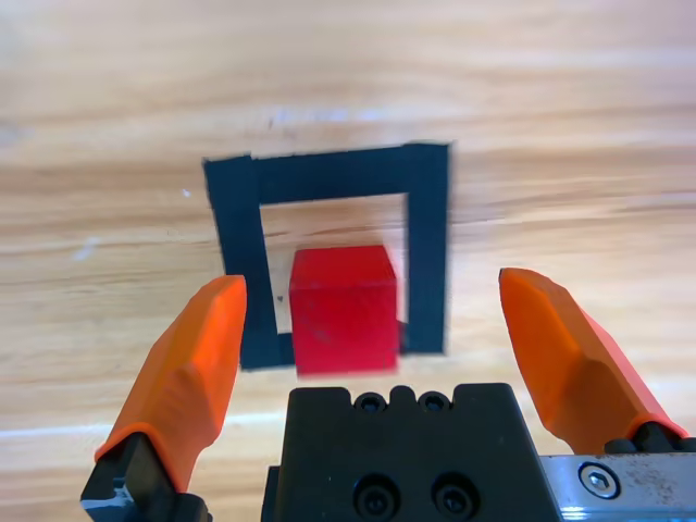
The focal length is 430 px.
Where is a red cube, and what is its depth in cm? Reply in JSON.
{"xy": [342, 287], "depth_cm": 15.3}
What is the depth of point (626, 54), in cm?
16.7
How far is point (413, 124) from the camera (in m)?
0.17
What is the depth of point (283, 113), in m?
0.17
